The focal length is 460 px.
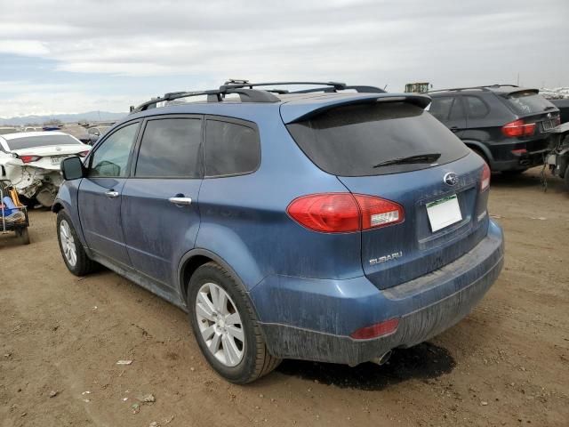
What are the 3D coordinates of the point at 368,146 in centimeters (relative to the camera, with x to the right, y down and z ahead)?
(46, -36, 247)

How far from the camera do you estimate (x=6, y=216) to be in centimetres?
645

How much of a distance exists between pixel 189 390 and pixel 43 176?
24.9 feet

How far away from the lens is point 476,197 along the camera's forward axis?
2.91m

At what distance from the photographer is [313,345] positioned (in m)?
2.36

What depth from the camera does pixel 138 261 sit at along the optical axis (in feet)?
12.1

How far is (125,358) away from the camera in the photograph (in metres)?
3.32

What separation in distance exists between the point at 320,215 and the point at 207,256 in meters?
0.88

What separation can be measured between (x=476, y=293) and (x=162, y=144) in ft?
7.79

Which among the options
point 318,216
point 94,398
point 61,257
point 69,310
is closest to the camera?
point 318,216

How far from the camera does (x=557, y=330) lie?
332cm

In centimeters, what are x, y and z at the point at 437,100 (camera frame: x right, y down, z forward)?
(301, -222, 893)

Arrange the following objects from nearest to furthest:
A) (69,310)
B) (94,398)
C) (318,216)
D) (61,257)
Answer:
(318,216) → (94,398) → (69,310) → (61,257)

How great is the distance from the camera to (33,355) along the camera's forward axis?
11.3ft

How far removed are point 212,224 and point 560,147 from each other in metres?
6.96

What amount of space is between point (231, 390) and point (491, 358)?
172cm

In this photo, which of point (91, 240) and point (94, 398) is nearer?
point (94, 398)

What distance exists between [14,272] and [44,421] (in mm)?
3312

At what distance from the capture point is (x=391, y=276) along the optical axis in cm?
234

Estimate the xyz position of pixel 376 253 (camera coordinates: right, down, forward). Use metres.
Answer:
(0.46, 0.20, 2.28)

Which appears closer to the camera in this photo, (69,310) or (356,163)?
(356,163)

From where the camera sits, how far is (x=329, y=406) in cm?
266

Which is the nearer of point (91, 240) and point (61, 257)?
point (91, 240)
